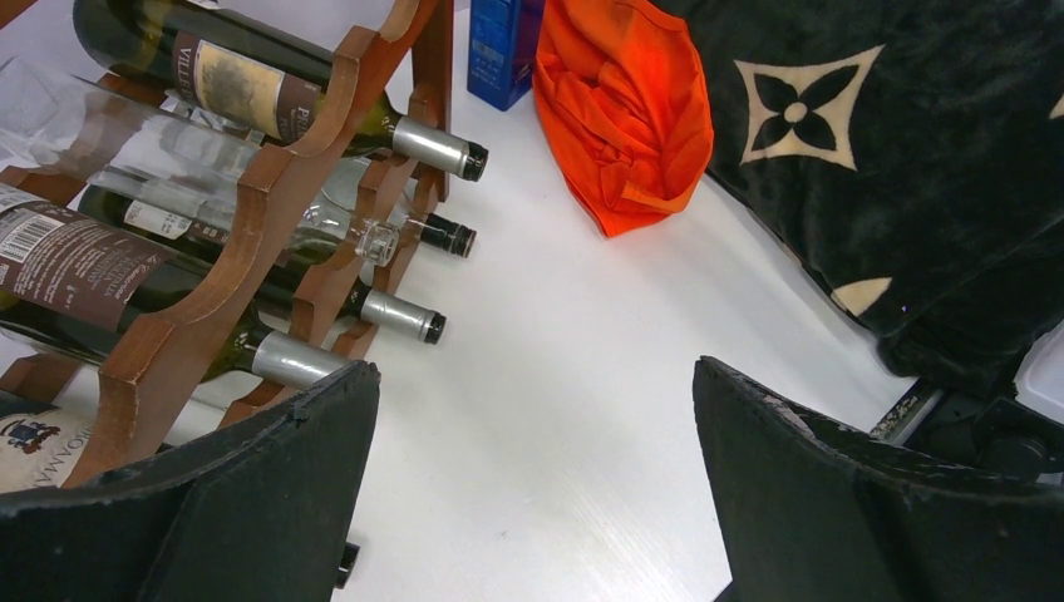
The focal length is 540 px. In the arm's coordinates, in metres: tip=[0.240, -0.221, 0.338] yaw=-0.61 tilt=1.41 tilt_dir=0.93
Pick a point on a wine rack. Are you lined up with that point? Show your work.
Wine rack: pixel (153, 369)
Spot straight below the gripper: (478, 528)
Offset right in the image ≈ -0.136 m
Offset up in the image ≈ 0.023 m
Image right, in the arm's axes = (cos(yaw), sin(yaw)) = (cos(-0.61), sin(-0.61)) = (0.820, -0.573)
Image up, in the arm's axes = (-sin(yaw), cos(yaw)) = (0.573, 0.820)
Move = offset right × image right + offset up × image up = -0.136 × (0.820, -0.573) + 0.023 × (0.573, 0.820) = (-0.098, 0.097) m
Goal = tip + move = (0.240, -0.221) + (-0.098, 0.097) = (0.142, -0.124) m
Distance to move = √((-0.098)² + 0.097²) = 0.138 m
Lined up (within 0.02 m)? 0.138 ≥ 0.02, so no
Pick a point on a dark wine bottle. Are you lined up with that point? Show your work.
Dark wine bottle: pixel (186, 235)
Spot straight below the gripper: (478, 528)
Offset right in the image ≈ -0.215 m
Offset up in the image ≈ 0.170 m
Image right, in the arm's axes = (cos(yaw), sin(yaw)) = (cos(-0.61), sin(-0.61)) = (0.820, -0.573)
Image up, in the arm's axes = (-sin(yaw), cos(yaw)) = (0.573, 0.820)
Move = offset right × image right + offset up × image up = -0.215 × (0.820, -0.573) + 0.170 × (0.573, 0.820) = (-0.079, 0.263) m
Goal = tip + move = (0.240, -0.221) + (-0.079, 0.263) = (0.161, 0.042) m
Distance to move = √((-0.079)² + 0.263²) = 0.275 m
Lined up (within 0.02 m)? 0.275 ≥ 0.02, so no
